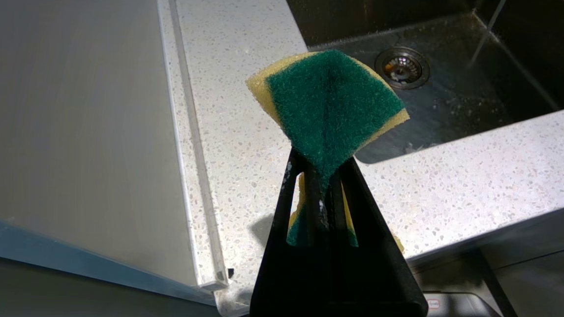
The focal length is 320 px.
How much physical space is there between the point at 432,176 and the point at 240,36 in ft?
0.983

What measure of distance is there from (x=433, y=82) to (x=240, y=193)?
54.0cm

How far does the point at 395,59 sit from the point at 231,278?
607mm

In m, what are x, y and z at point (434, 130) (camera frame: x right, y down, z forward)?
(0.297, -0.055, 0.613)

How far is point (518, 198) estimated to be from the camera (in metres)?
0.296

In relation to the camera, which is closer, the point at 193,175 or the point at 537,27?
the point at 193,175

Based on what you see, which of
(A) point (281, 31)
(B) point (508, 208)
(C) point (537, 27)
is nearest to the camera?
(B) point (508, 208)

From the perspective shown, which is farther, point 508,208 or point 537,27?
point 537,27

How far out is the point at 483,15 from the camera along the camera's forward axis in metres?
0.736

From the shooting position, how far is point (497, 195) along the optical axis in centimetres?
29.9

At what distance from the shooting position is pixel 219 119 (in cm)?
36.7

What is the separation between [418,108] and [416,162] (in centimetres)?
36.6

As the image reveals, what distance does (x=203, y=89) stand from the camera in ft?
1.277

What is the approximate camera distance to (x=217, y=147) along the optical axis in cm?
35.0

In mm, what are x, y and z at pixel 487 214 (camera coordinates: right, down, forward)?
(192, 53, 291)

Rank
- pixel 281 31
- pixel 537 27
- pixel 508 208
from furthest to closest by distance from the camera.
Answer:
pixel 537 27, pixel 281 31, pixel 508 208

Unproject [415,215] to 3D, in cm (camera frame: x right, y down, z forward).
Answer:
(12.6, 5.4, 29.6)

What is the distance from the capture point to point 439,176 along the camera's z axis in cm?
31.1

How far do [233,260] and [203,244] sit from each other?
0.031 m

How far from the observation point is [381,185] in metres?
0.311

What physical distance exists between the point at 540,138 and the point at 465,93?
367mm

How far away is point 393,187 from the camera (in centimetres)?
31.0
